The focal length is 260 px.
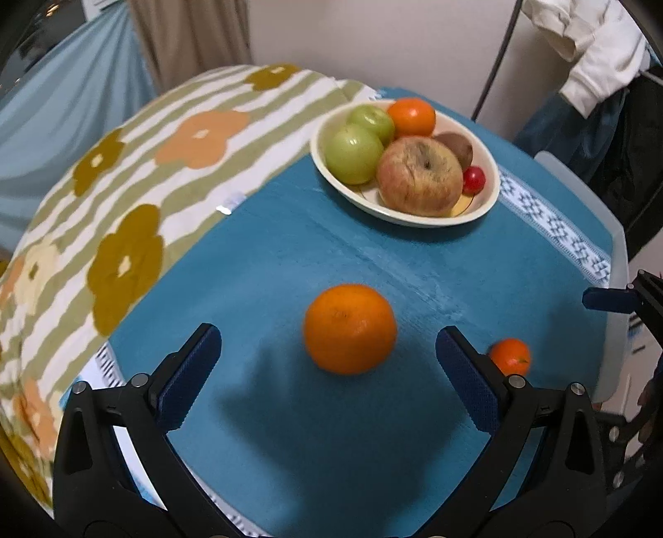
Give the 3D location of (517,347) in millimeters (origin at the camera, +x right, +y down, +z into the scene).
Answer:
(135, 68, 138)

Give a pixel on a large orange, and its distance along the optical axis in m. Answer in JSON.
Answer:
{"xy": [350, 329], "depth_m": 0.136}

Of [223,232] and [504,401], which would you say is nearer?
[504,401]

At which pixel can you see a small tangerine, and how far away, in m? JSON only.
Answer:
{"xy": [510, 356], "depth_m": 0.136}

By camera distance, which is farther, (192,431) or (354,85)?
(354,85)

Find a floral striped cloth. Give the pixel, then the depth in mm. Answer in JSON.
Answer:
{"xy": [124, 186], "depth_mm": 503}

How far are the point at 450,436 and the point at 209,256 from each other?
0.810 feet

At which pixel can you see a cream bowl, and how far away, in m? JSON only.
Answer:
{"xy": [323, 166], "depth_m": 0.214}

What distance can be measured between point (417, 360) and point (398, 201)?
4.68 inches

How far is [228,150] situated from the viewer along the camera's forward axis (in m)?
0.565

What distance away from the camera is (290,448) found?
13.4 centimetres

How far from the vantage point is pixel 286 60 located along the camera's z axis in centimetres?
94.4

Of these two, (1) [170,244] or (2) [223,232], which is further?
(1) [170,244]

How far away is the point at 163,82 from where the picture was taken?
0.824 metres

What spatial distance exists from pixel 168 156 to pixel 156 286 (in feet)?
1.758

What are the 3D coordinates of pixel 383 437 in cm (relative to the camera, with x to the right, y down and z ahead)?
(3.7, 12.6, 13.8)

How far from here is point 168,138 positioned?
593mm

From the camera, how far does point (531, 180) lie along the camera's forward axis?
0.853 ft

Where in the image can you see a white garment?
(589, 46)

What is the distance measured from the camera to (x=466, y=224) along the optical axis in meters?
0.224

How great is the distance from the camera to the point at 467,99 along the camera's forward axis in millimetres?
648

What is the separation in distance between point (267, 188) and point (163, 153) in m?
0.546
